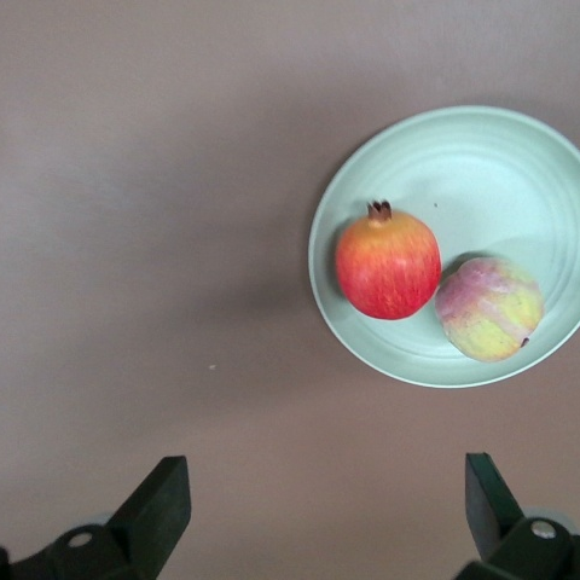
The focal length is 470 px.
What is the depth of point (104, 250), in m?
0.39
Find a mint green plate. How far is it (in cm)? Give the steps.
Pixel: (493, 180)
Edges: (460, 106), (460, 387)
Apparent size = 387 - 106 = 281 px
True size ≈ 22.7 cm
Depth = focal length × true size / apparent size = 470 × 22.7 / 281 = 38.0 cm
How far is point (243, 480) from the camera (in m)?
0.50
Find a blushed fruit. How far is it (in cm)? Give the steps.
Pixel: (491, 301)
Edges: (454, 343), (526, 272)
Apparent size = √((526 - 454)² + (343 - 272)²) = 101 px
True size ≈ 7.3 cm
Depth = focal length × true size / apparent size = 470 × 7.3 / 101 = 34.0 cm
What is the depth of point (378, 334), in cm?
40.5
